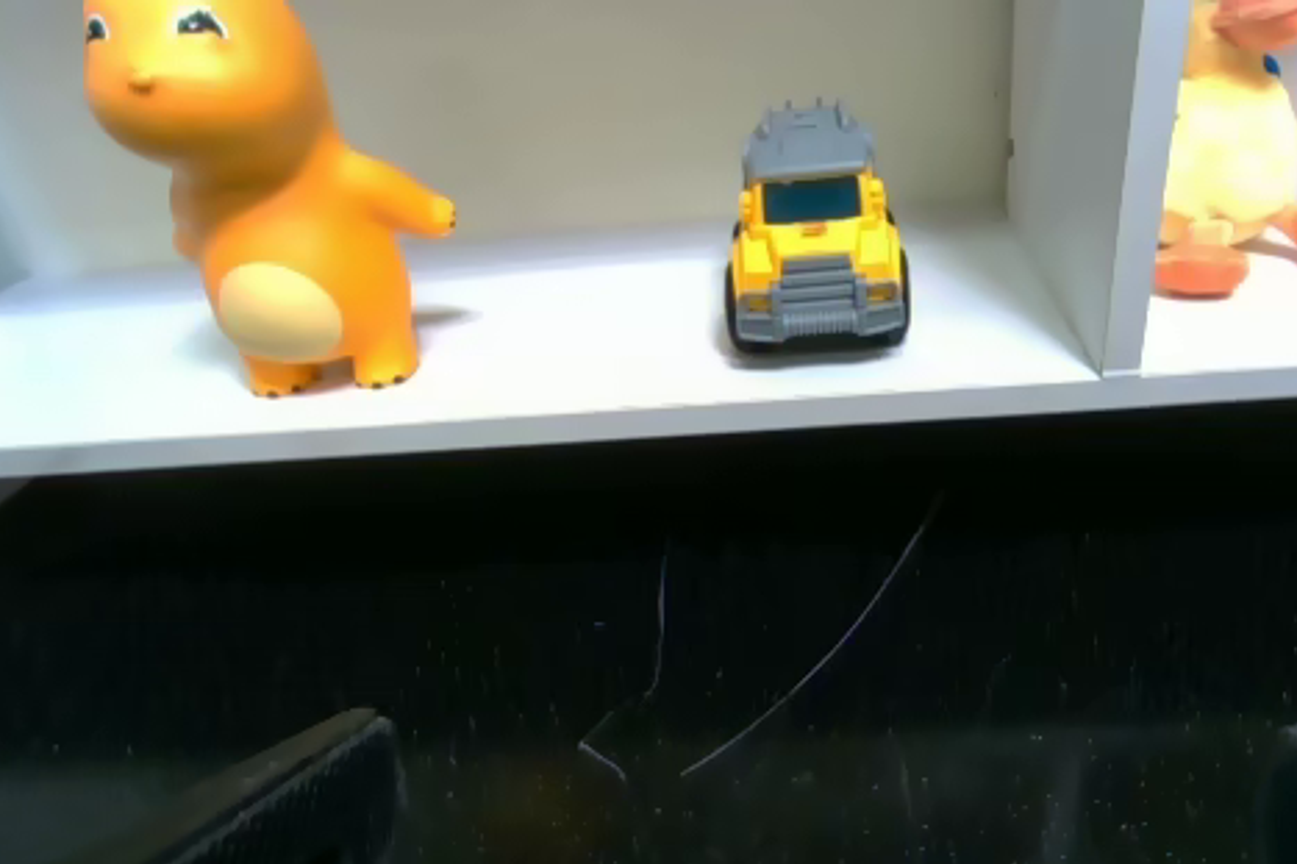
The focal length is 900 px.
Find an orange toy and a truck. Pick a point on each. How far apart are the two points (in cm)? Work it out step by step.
Orange toy: at (204, 79), depth ~ 25.0 cm
Truck: at (815, 268), depth ~ 28.5 cm
Offset in the image plane ~ 17.9 cm
Depth offset = 28.5 - 25.0 = 3.5 cm
Straight-line distance = sqrt(offset in the image plane**2 + depth offset**2) = sqrt(17.9**2 + 3.5**2) = 18.2 cm
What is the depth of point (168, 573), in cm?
41.9
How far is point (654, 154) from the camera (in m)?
0.448
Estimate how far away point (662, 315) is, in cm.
36.4
